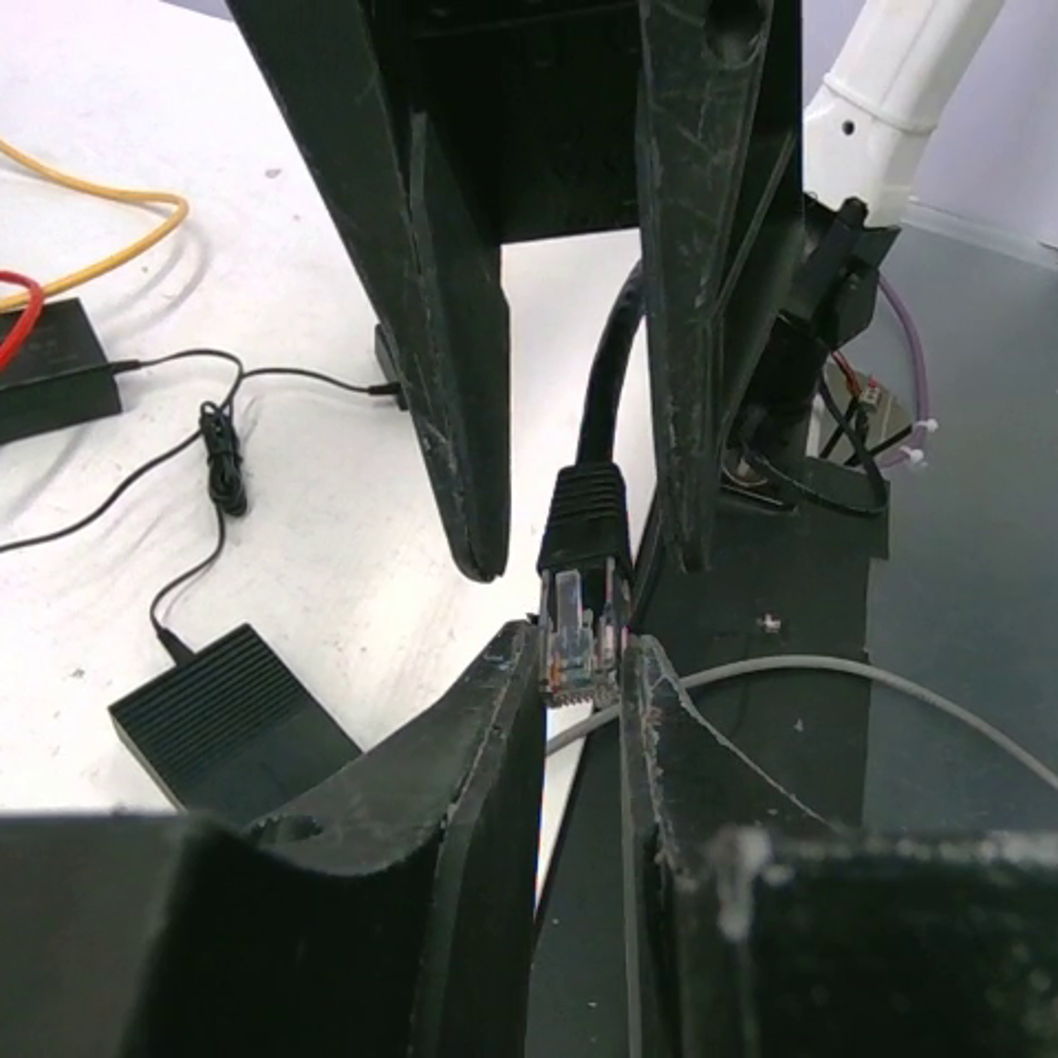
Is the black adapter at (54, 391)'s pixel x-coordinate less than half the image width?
Yes.
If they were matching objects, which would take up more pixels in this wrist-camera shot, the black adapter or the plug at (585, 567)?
The plug.
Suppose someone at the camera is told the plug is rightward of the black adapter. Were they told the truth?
Yes.
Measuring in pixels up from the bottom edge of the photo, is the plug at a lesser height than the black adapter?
Yes.
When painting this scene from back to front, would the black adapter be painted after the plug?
No.
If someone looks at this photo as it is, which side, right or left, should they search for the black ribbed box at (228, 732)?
Left.
